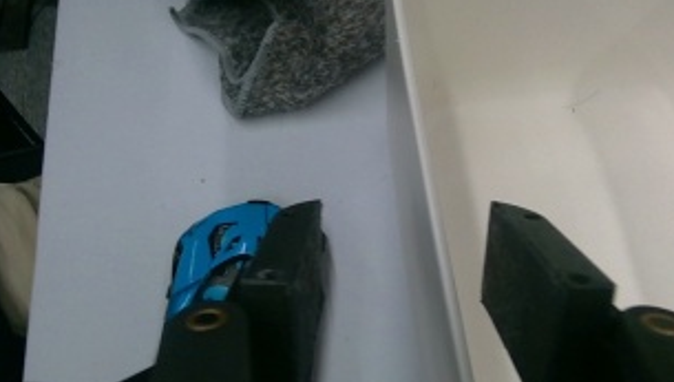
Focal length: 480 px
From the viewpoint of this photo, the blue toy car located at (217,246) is 22.9 cm away.
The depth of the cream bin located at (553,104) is 26.5 cm.
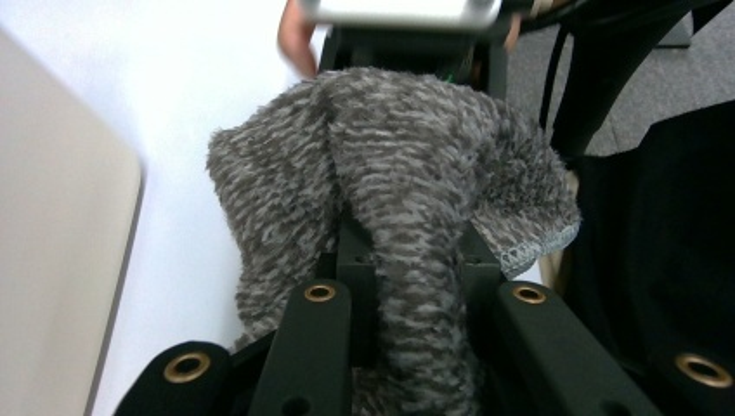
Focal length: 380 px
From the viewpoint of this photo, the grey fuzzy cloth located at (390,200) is 8.5 cm away.
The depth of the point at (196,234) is 26.6 cm.
